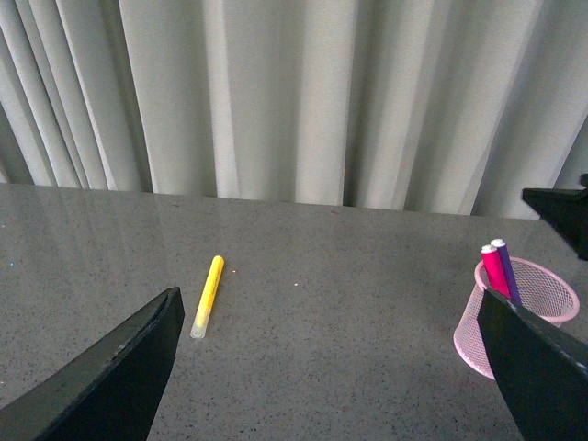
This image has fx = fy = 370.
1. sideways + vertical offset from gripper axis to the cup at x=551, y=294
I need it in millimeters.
Go 246 mm to the right and 169 mm down.
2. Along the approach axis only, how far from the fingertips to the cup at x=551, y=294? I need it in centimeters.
Roughly 19.9 cm.
